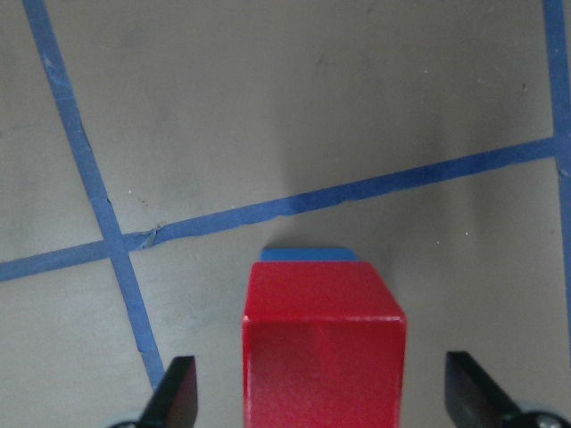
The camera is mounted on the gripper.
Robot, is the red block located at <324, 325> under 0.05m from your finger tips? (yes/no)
yes
